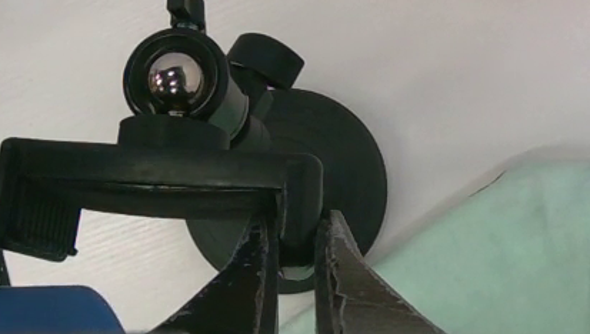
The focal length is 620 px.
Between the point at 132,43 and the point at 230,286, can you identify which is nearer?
the point at 230,286

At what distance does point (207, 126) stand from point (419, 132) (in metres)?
0.219

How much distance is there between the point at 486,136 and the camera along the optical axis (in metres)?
0.338

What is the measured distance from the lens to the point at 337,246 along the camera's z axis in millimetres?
115

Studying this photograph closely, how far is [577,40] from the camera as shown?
34.2 cm

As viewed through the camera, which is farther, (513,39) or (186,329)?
(513,39)

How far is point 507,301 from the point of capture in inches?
12.20

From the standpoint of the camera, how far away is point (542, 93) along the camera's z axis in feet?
1.111

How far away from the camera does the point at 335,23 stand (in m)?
0.362

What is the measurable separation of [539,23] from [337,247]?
284mm

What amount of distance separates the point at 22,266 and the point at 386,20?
0.254m

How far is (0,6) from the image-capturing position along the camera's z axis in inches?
15.47

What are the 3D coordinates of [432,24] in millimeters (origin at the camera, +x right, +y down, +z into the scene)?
(80, -82, 354)

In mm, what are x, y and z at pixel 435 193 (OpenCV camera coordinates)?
(76, 14, 336)

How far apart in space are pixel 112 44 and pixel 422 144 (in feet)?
0.643

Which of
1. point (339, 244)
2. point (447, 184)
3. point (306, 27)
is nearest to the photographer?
point (339, 244)

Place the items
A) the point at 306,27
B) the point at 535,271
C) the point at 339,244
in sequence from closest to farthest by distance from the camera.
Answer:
the point at 339,244 < the point at 535,271 < the point at 306,27

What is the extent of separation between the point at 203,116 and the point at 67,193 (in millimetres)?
34

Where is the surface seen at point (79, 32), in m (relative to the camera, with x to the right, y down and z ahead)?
(-0.133, -0.084, 0.382)

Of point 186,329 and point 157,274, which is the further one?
point 157,274

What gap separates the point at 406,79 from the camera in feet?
1.148

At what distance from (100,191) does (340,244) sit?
5.3 centimetres

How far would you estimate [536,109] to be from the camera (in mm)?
337
